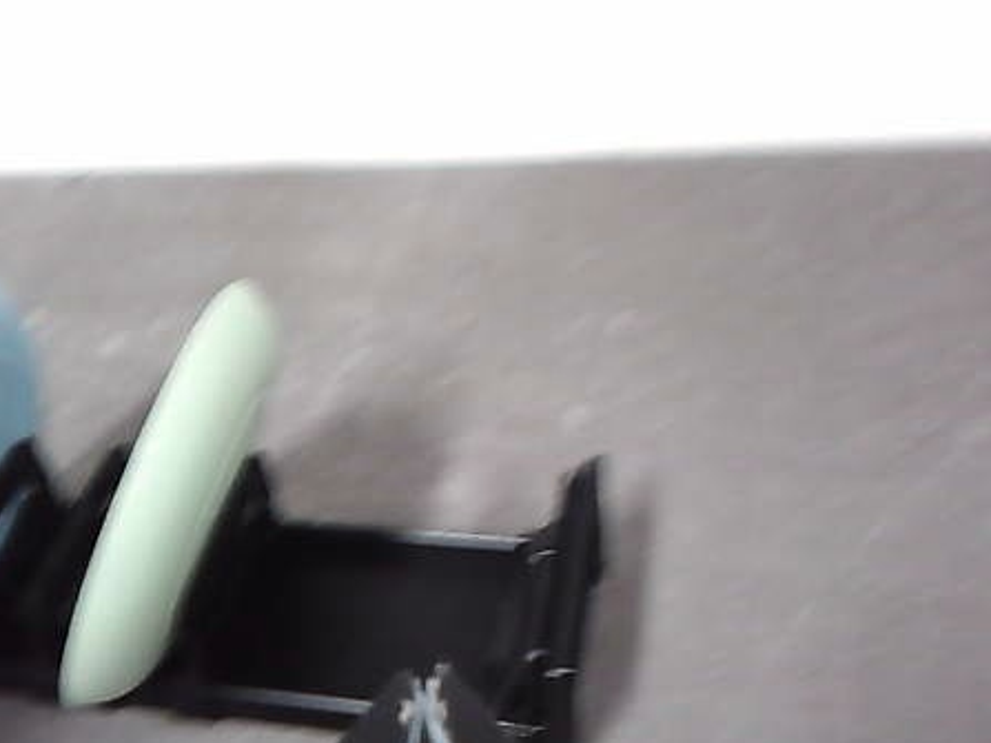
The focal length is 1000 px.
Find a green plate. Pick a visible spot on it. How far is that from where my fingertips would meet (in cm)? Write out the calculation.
Where the fingertips would meet: pixel (424, 697), depth ≈ 13.4 cm
Green plate: pixel (169, 486), depth ≈ 36.1 cm
Ahead = object depth − fingertip depth = 36.1 − 13.4 = 22.7 cm
Right of the fingertips ≈ -9.2 cm
Down from the fingertips ≈ -3.2 cm
Straight-line distance = √(ahead² + right² + down²) = √(22.7² + (-9.2)² + (-3.2)²) = 24.7 cm
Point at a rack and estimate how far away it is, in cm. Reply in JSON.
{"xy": [389, 608], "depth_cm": 50.8}
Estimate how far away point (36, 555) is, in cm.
53.4
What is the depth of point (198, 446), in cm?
36.9
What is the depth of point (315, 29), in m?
0.748
